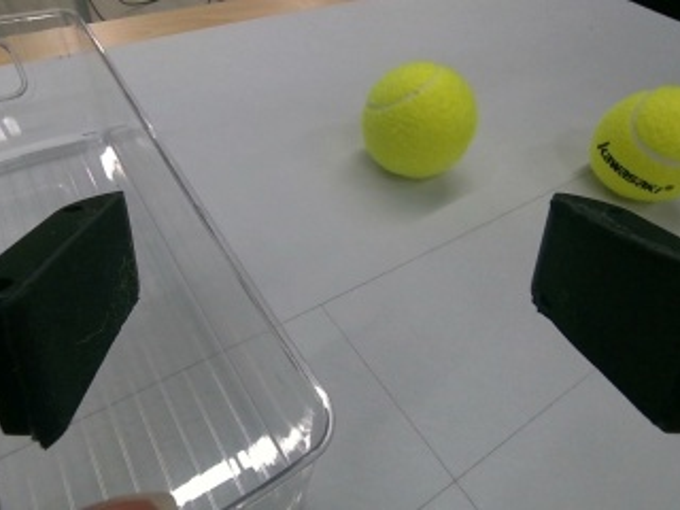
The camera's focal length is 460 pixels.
[request] Let me know the depth of the bin located at (15, 213).
[reply] Maybe 23.2 centimetres.
[request] What distance separates the spot at (22, 30) from the camera?
[reply] Somewhere near 22.9 centimetres.
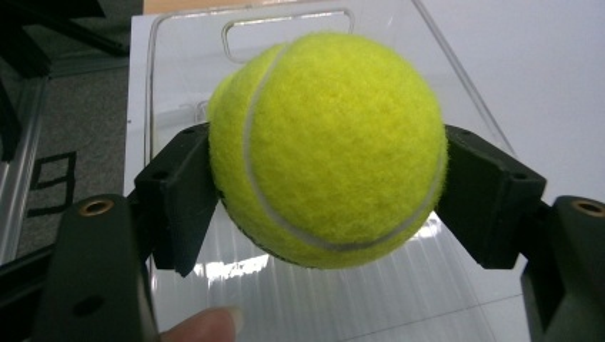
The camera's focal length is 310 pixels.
[request] Let me know the depth of the yellow-green tennis ball located at (328, 146).
[reply] Maybe 7.3 centimetres.
[request] What distance separates the spot at (286, 103) from the camera?
[reply] Somewhere near 7.5 centimetres.
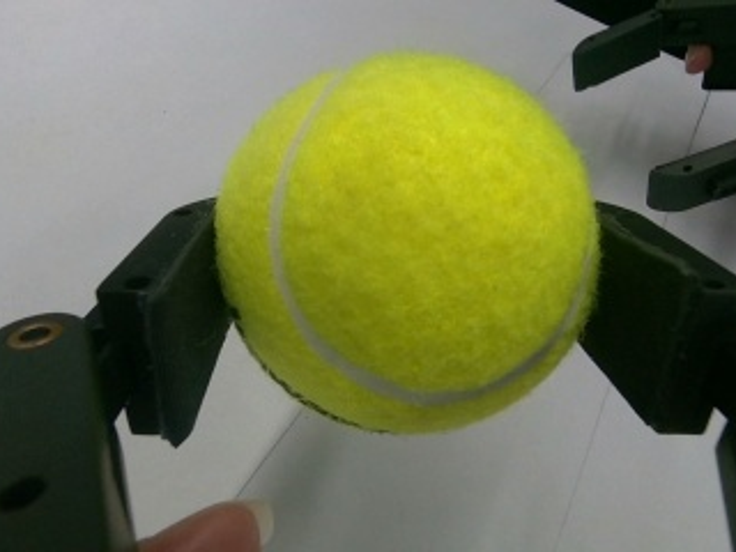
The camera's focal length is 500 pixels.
[request] Let me know the depth of the yellow tennis ball located at (408, 235).
[reply] Maybe 7.4 centimetres.
[request] What distance separates the spot at (251, 373) from the camera?
[reply] Somewhere near 17.2 centimetres.
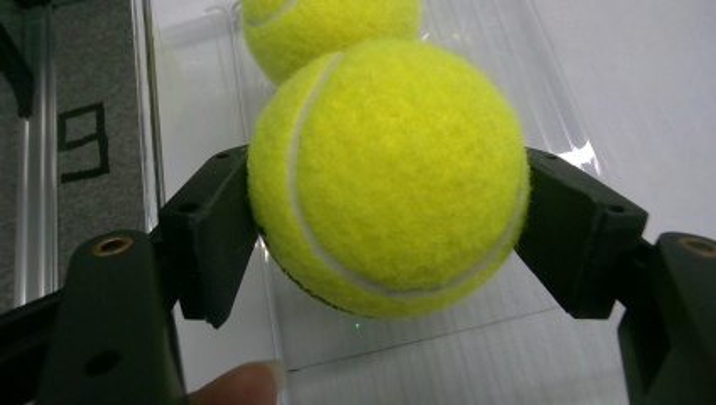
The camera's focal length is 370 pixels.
[request] Let me know the depth of the yellow tennis ball located at (389, 178).
[reply] Maybe 7.4 centimetres.
[request] What distance separates the spot at (370, 174) from the camera?
[reply] Somewhere near 7.4 centimetres.
